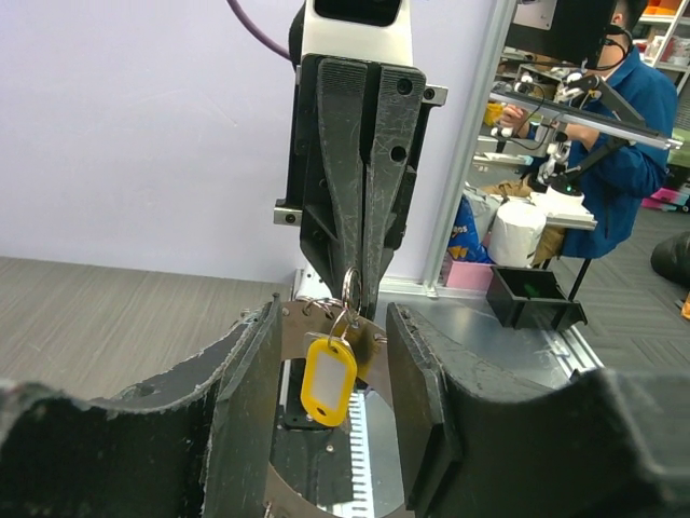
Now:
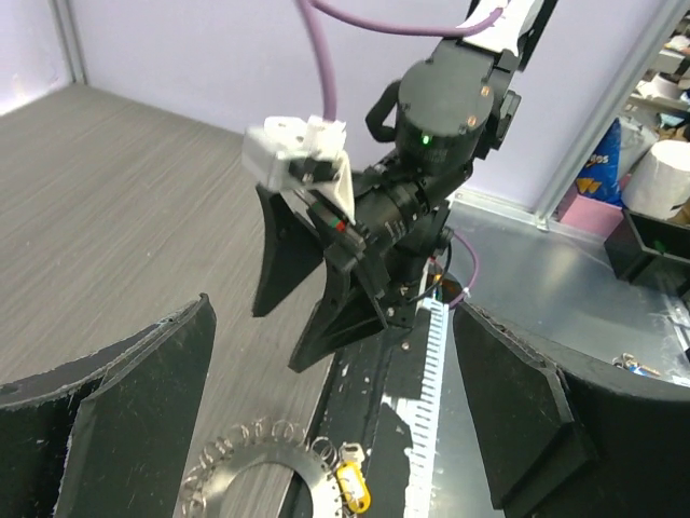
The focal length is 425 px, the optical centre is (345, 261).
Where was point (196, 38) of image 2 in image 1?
[73, 189]
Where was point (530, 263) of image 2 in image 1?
hidden
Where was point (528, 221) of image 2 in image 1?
[420, 293]
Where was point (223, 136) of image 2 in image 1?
[116, 275]
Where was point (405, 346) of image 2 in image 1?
[330, 449]
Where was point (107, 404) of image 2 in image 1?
on the gripper
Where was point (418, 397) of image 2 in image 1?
[351, 498]
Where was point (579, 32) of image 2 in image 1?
hidden
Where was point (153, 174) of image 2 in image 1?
[43, 333]
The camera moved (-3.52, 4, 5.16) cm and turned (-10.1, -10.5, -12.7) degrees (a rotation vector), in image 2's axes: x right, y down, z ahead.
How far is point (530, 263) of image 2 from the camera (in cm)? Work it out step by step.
Match in image 1: hidden, so can't triangulate
Depth ≈ 72.7 cm
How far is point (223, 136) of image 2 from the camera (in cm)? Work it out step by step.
Match in image 1: (116, 275)
Lens distortion: small
Corrected for the turn = (116, 275) rotated by (10.1, 10.5, 12.7) degrees = (215, 162)
Parallax in y = 162 - 136 = 26 px
Pixels from centre = 162 - 261 = -99 px
Depth = (focal length · move down - pixels from centre · move ahead) / parallax = (425 · 4 - (-99) · 5.16) / 26 = (1700 - (-510.84)) / 26 = 2210.84 / 26 = 85.0 cm
